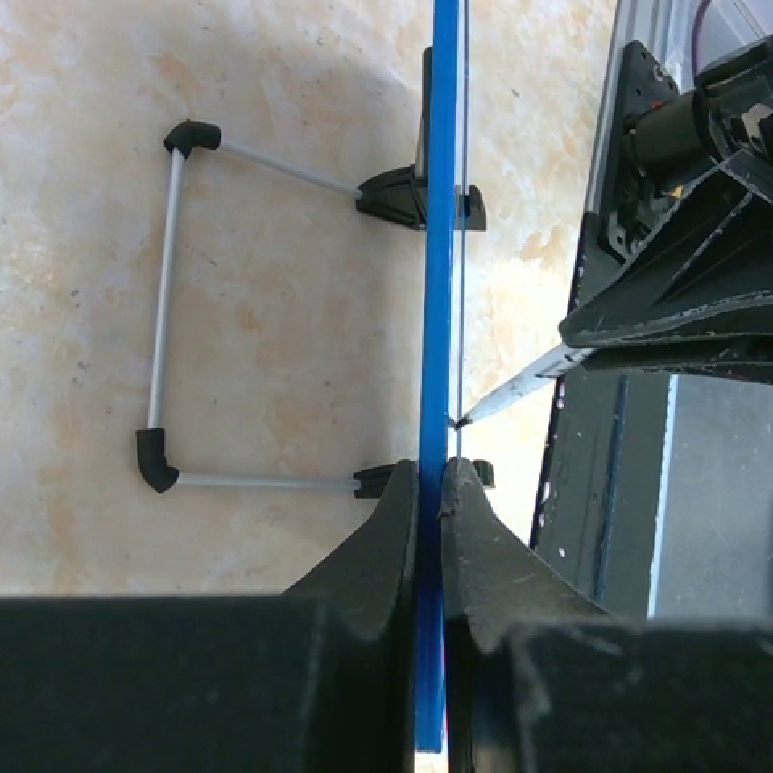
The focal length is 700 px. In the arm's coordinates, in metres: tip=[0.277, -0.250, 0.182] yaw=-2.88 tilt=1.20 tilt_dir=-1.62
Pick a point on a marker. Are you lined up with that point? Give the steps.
Marker: at (562, 358)
Where the gripper would land if lowered straight down: (173, 505)
Error right in the picture ~ 0.103 m
Error up in the picture ~ 0.054 m
Picture right, in the arm's axes = (cos(yaw), sin(yaw)) = (cos(-2.88), sin(-2.88)) = (-0.966, -0.259)
Picture up, in the arm's axes = (-sin(yaw), cos(yaw)) = (0.259, -0.966)
Move = error right * picture right + error up * picture up = 0.103 * (-0.966, -0.259) + 0.054 * (0.259, -0.966) = (-0.086, -0.079) m
Target = tip + move = (0.277, -0.250) + (-0.086, -0.079) = (0.191, -0.329) m
Length of the move = sqrt((-0.086)**2 + (-0.079)**2) = 0.117 m
Lined up (within 0.02 m)? 0.117 >= 0.02, so no
